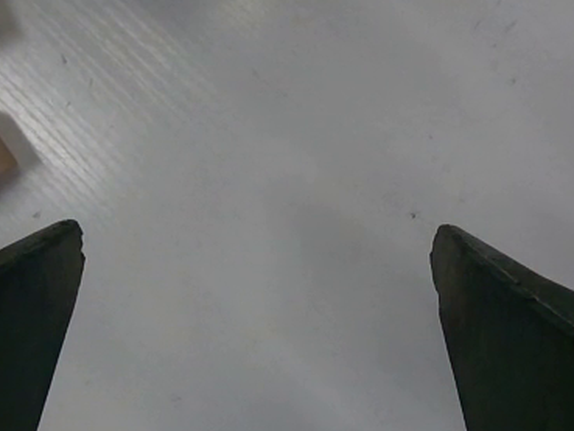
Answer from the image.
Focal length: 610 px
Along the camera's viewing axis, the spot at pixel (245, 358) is 26.9 cm out.
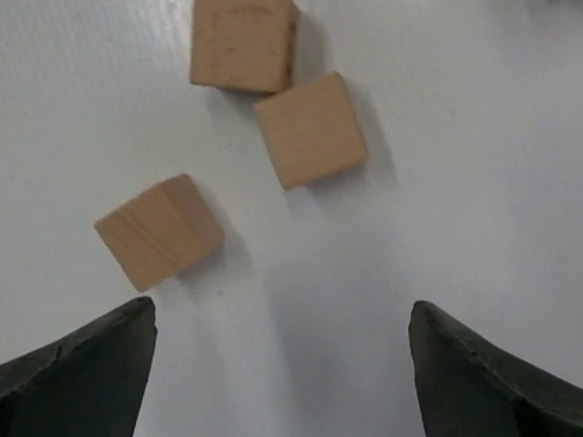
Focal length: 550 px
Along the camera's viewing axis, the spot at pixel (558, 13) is 18.6 cm out.
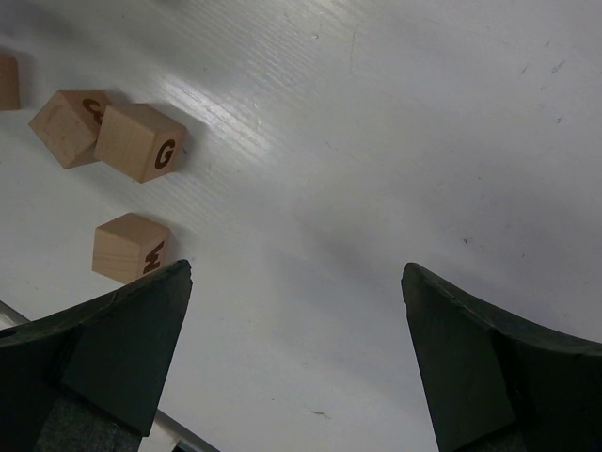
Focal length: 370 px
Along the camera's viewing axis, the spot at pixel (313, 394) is 25.1 cm out.
